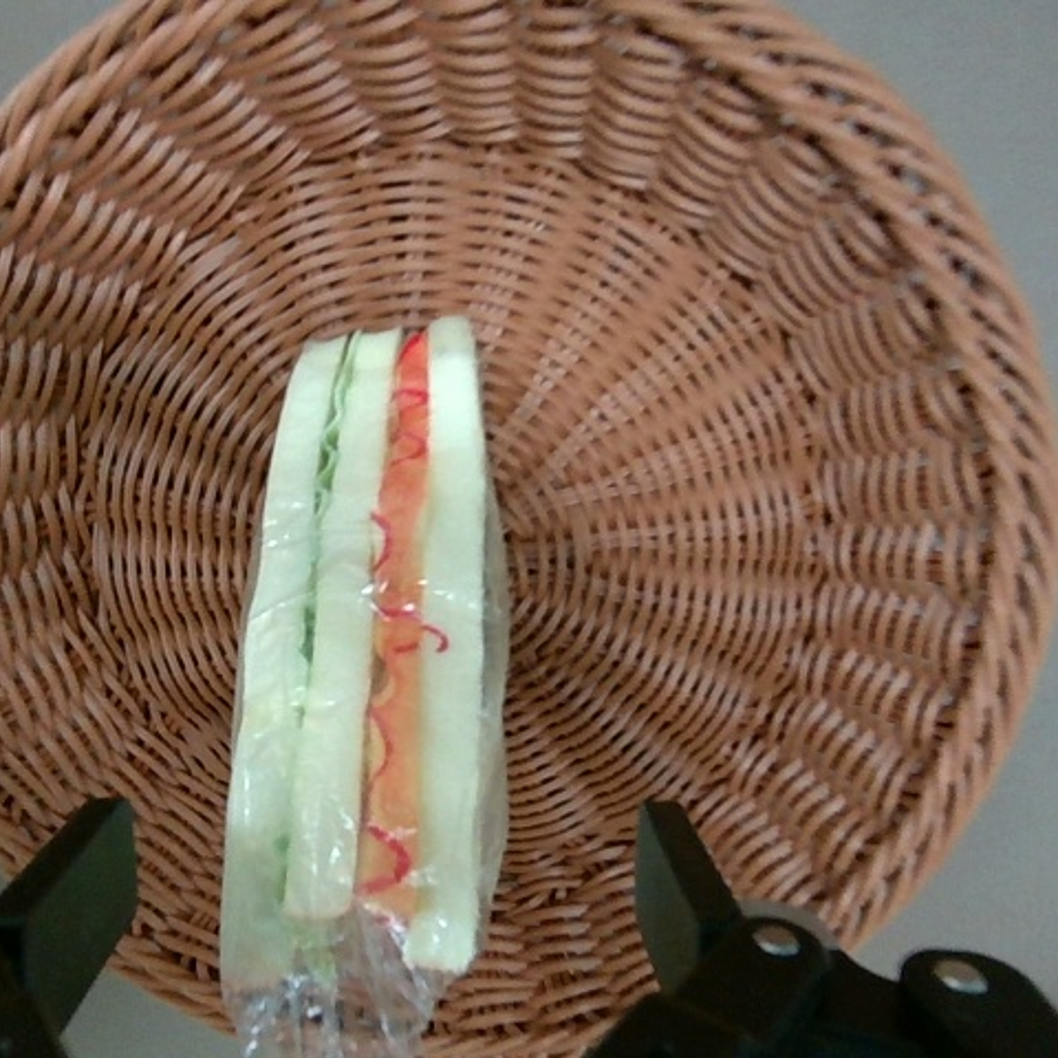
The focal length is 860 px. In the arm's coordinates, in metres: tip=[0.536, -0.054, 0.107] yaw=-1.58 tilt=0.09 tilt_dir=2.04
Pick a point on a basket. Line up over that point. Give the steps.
Basket: at (770, 406)
Spot straight below the gripper: (392, 814)
Offset right in the picture ≈ 0.093 m
Offset up in the picture ≈ 0.072 m
Picture right, in the arm's axes = (cos(yaw), sin(yaw)) = (cos(-1.58), sin(-1.58)) = (-0.009, -1.000)
Picture up, in the arm's axes = (-sin(yaw), cos(yaw)) = (1.000, -0.009)
Move = offset right * picture right + offset up * picture up = 0.093 * (-0.009, -1.000) + 0.072 * (1.000, -0.009) = (0.071, -0.094) m
New position = tip + move = (0.536, -0.054) + (0.071, -0.094) = (0.607, -0.148) m
Length of the move = sqrt(0.071^2 + (-0.094)^2) = 0.118 m
Lined up already (within 0.02 m)? 0.118 >= 0.02, so no
